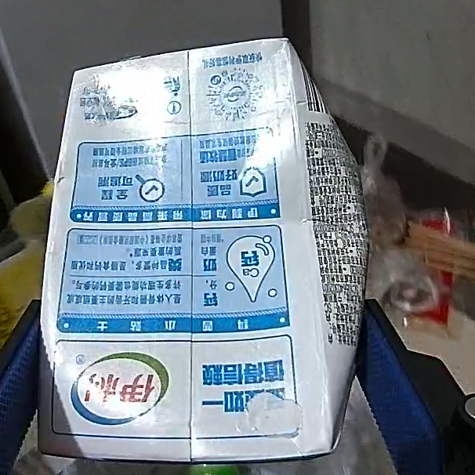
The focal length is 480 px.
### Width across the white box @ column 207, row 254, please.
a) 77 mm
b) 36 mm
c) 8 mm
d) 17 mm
a

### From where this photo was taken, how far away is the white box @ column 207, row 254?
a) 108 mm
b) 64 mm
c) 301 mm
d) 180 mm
a

